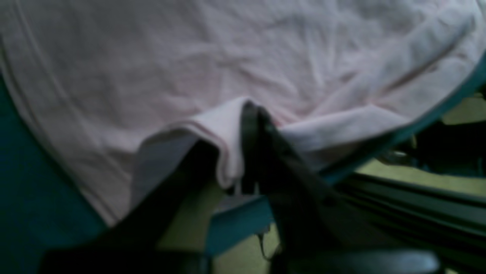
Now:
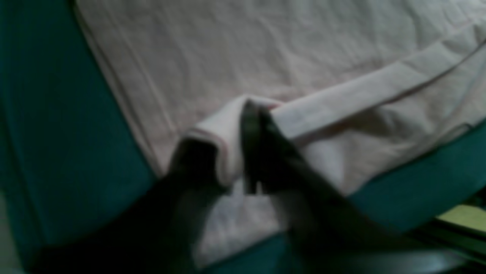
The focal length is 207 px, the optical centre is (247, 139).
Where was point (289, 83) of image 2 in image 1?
[209, 40]
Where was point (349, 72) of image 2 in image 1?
[272, 28]
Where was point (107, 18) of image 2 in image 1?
out of view
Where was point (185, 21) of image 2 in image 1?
out of view
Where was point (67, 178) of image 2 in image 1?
out of view
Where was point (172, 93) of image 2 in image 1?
[65, 55]
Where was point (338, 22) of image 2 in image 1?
out of view
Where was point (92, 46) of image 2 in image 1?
out of view
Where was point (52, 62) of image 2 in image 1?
out of view
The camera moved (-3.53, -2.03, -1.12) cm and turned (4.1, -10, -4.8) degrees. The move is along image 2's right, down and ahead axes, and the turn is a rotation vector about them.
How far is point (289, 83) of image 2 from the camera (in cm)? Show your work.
In image 1: (209, 40)
Lens distortion: small
Without the rotation = (209, 40) rotated by (-4.1, 10, 4.8) degrees = (254, 58)
Parallax in x = 254 - 289 = -35 px
Pixels from centre = 254 - 247 = 7 px
Depth = (focal length * move right - pixels from centre * move ahead) / parallax = (207 * (-3.53) - 7 * (-1.12)) / (-35) = (-730.71 - (-7.84)) / (-35) = -722.87 / (-35) = 20.7 cm
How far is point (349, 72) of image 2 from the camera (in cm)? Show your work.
In image 1: (272, 28)
Lens distortion: small
Without the rotation = (272, 28) rotated by (-4.1, 10, 4.8) degrees = (317, 46)
Parallax in x = 317 - 349 = -32 px
Pixels from centre = 317 - 247 = 70 px
Depth = (focal length * move right - pixels from centre * move ahead) / parallax = (207 * (-3.53) - 70 * (-1.12)) / (-32) = (-730.71 - (-78.4)) / (-32) = -652.31 / (-32) = 20.4 cm
